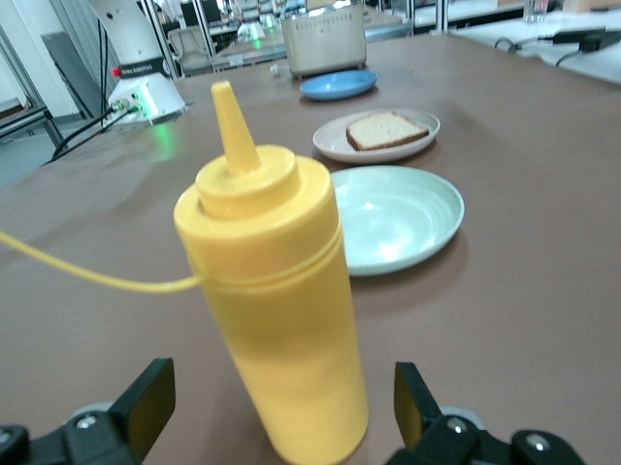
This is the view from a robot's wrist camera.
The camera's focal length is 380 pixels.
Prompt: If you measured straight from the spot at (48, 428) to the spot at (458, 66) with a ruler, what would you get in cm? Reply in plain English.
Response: The vector from the spot at (48, 428) to the spot at (458, 66) has a length of 108.5 centimetres.

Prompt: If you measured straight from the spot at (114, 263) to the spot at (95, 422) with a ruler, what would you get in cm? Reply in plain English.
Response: The vector from the spot at (114, 263) to the spot at (95, 422) has a length of 37.1 centimetres.

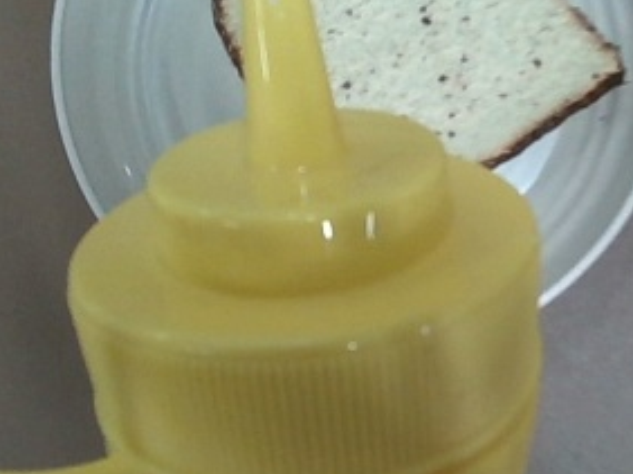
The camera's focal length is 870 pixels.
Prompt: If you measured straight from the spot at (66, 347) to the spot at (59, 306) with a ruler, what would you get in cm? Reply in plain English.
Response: The vector from the spot at (66, 347) to the spot at (59, 306) has a length of 1.4 centimetres.

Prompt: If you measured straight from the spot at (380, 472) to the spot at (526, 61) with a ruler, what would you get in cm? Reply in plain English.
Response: The vector from the spot at (380, 472) to the spot at (526, 61) has a length of 20.4 centimetres.

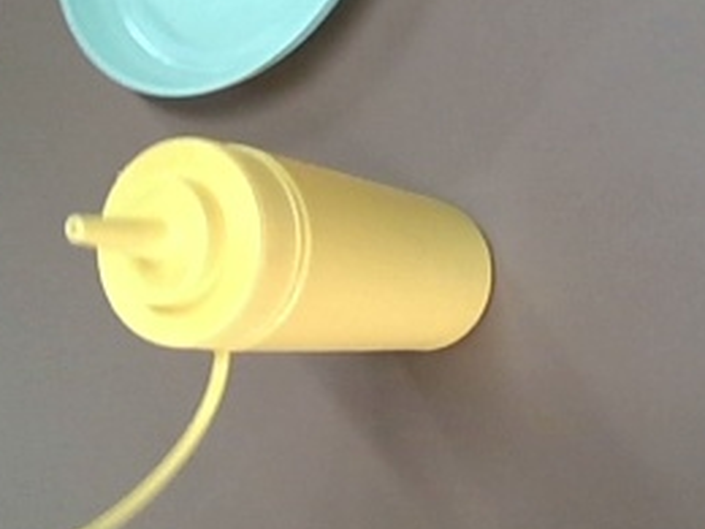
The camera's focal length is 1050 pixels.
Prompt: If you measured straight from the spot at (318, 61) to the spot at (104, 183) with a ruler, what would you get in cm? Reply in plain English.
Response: The vector from the spot at (318, 61) to the spot at (104, 183) has a length of 14.2 centimetres.

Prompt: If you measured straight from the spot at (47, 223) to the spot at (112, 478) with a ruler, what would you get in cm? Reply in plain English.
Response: The vector from the spot at (47, 223) to the spot at (112, 478) has a length of 14.3 centimetres.

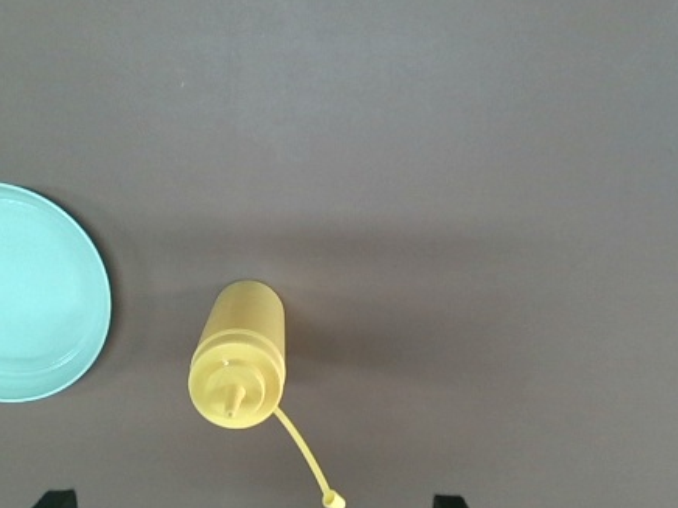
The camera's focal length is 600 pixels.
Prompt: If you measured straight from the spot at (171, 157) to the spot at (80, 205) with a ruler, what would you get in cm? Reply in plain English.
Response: The vector from the spot at (171, 157) to the spot at (80, 205) has a length of 9.3 centimetres.

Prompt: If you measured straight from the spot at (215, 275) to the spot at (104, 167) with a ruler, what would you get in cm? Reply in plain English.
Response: The vector from the spot at (215, 275) to the spot at (104, 167) has a length of 13.3 centimetres.

